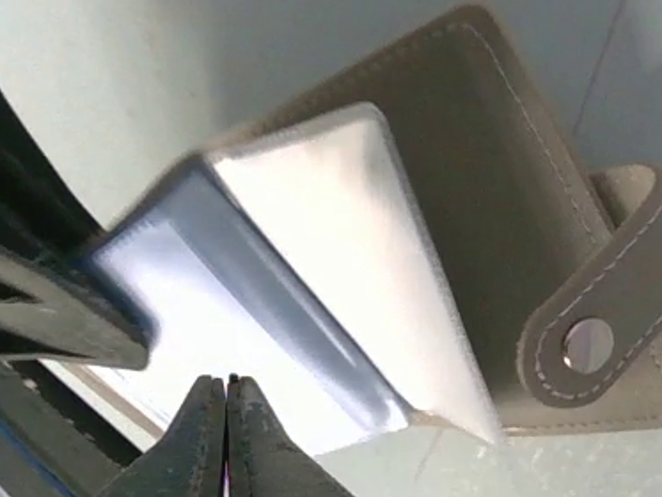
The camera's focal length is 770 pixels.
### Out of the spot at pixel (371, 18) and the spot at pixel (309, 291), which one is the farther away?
the spot at pixel (371, 18)

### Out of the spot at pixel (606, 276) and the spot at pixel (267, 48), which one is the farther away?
the spot at pixel (267, 48)

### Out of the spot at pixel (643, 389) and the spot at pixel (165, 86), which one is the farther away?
the spot at pixel (165, 86)

